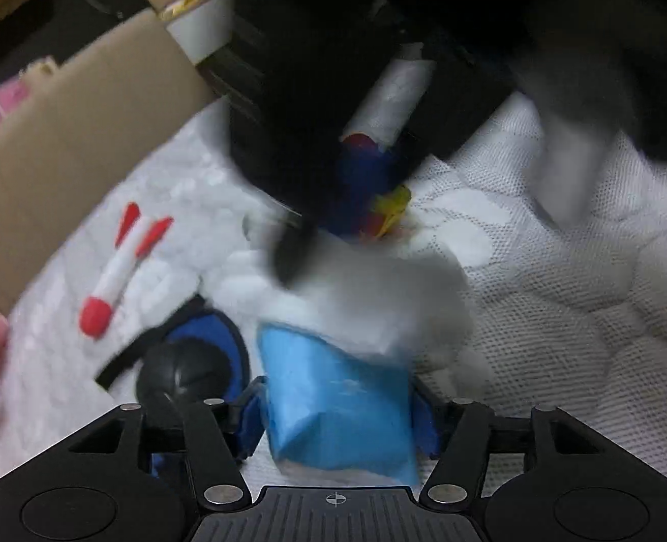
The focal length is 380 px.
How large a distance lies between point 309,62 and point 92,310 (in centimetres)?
37.4

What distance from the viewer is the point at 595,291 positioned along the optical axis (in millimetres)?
161

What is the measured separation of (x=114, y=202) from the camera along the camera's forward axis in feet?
2.24

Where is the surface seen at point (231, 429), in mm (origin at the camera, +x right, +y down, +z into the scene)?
(-29, 44, 98)

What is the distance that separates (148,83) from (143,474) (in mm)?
968

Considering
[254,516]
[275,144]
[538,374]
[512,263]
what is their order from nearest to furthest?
[254,516]
[275,144]
[538,374]
[512,263]

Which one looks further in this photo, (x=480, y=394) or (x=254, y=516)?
(x=480, y=394)

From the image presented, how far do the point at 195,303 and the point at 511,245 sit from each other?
220 millimetres

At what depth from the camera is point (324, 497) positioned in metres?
0.06

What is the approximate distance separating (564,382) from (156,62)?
101.0 cm

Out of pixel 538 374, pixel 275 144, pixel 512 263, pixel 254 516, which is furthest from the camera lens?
pixel 512 263

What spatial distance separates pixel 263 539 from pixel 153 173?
0.75 m

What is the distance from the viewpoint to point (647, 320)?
136 millimetres

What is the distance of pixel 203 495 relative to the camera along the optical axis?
59mm

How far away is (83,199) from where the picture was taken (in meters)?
0.74

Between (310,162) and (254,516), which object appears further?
(310,162)

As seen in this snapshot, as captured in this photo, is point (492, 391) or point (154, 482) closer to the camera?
point (154, 482)

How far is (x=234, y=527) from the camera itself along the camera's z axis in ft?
0.16

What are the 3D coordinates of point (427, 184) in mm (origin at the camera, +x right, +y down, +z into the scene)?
(70, -65, 275)

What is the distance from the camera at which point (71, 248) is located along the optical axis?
64.2 centimetres

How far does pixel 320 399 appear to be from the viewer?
116mm

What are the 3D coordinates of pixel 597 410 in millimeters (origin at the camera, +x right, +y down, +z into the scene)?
(113, 58, 125)

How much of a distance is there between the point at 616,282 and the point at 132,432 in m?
0.21
